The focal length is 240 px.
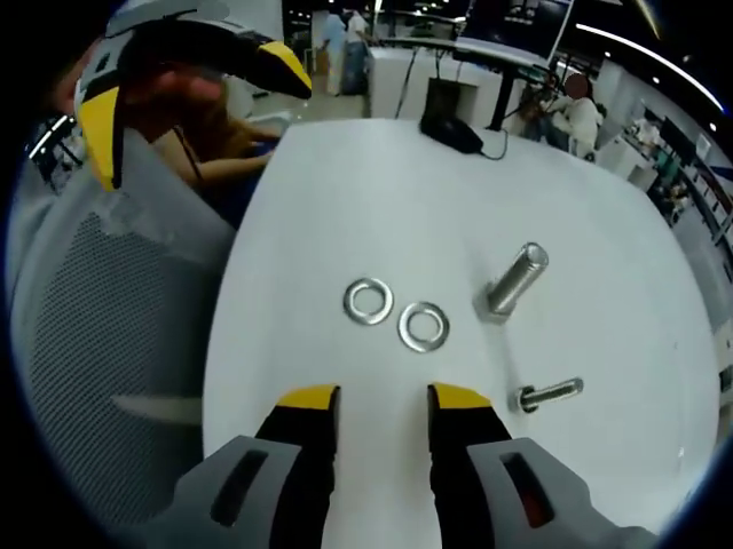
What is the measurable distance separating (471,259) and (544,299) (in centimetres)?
7.9

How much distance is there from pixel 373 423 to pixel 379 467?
0.030 metres

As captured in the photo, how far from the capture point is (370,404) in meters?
0.137

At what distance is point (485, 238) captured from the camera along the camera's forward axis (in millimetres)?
214

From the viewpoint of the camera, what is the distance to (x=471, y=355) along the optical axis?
6.08 inches

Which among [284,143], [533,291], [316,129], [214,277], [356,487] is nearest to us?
[356,487]

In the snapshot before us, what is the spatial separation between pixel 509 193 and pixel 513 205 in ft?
0.074

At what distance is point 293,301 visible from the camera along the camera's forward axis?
6.84 inches

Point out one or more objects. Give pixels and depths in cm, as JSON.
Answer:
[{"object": "large bolt", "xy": [512, 280], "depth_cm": 13.4}, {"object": "small bolt", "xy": [550, 396], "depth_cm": 9.9}]

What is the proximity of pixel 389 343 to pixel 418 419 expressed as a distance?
54 mm

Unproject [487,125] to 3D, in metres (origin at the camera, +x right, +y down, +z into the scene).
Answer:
(0.938, -1.295, 1.575)

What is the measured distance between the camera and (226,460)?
0.043 meters

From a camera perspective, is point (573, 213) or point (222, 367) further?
point (573, 213)

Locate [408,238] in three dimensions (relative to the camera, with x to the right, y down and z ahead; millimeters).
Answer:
(29, -36, 209)

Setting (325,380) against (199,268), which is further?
(199,268)

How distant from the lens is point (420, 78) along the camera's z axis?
137.5cm

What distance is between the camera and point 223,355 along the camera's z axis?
0.148 meters

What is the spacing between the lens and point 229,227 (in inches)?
9.09
